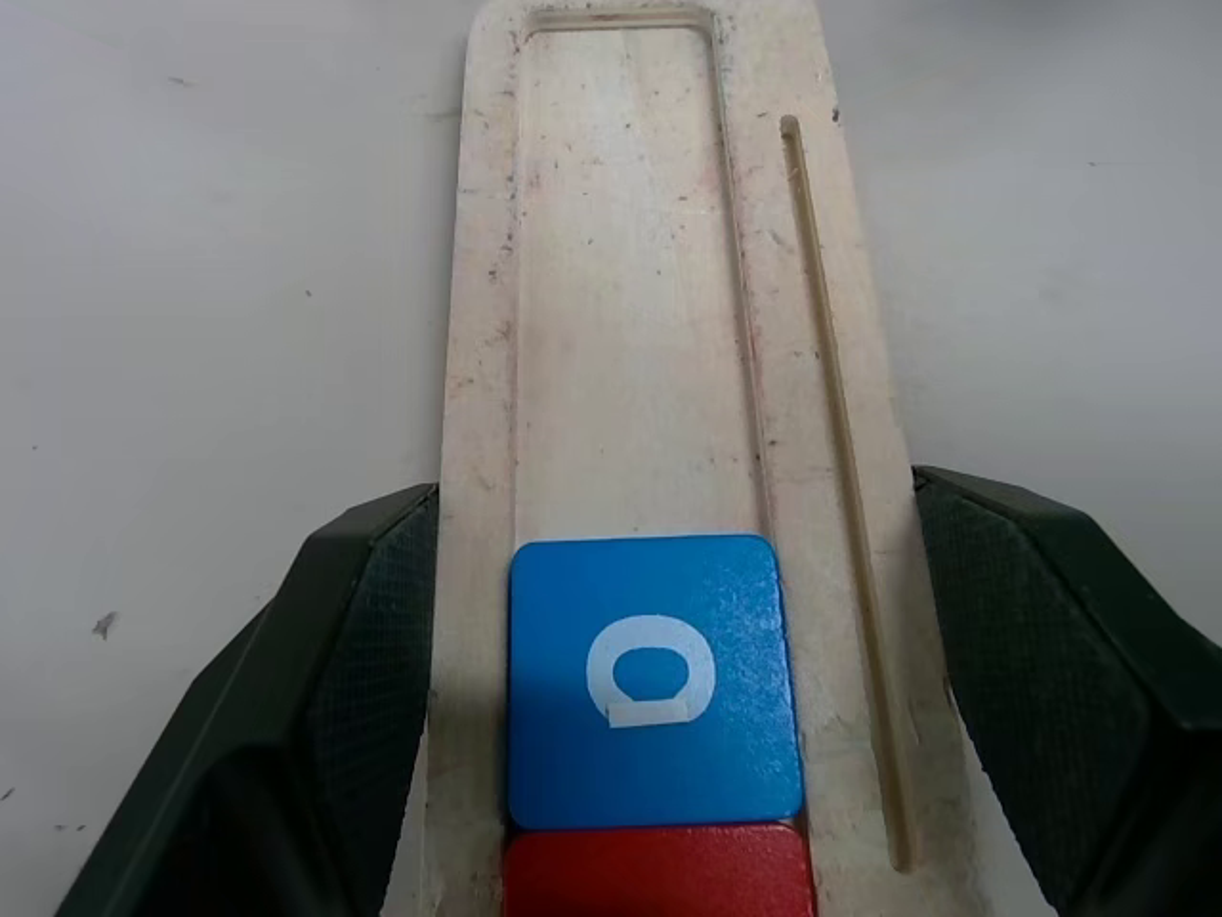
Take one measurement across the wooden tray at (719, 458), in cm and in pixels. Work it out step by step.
True span ~ 6.4 cm
Edge pixels: (443, 458), (905, 458)
Span in pixels = 905 - 443 = 462 px
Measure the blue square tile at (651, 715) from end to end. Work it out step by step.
True span ~ 3.3 cm
Edge pixels: (644, 538), (656, 825)
Span in pixels = sqrt((656 - 644)**2 + (825 - 538)**2) = 287 px
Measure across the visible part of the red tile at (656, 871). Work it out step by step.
True span ~ 3.3 cm
Edge pixels: (505, 871), (810, 871)
Span in pixels = 810 - 505 = 305 px
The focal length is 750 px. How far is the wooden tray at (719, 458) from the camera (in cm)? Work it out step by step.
Depth = focal length * true span / span in pixels = 750 * 6.4 / 462 = 10.4 cm
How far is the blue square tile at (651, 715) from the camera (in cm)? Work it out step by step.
Depth = focal length * true span / span in pixels = 750 * 3.3 / 287 = 8.6 cm
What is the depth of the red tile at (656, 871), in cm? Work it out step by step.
Depth = focal length * true span / span in pixels = 750 * 3.3 / 305 = 8.1 cm
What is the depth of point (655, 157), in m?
0.124
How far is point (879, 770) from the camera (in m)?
0.088
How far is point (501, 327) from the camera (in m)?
0.112
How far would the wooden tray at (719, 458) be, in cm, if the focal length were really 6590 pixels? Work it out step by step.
Depth = focal length * true span / span in pixels = 6590 * 6.4 / 462 = 91.3 cm
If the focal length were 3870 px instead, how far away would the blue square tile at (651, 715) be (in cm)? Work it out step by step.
Depth = focal length * true span / span in pixels = 3870 * 3.3 / 287 = 44.5 cm
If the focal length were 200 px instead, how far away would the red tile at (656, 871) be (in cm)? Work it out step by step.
Depth = focal length * true span / span in pixels = 200 * 3.3 / 305 = 2.2 cm
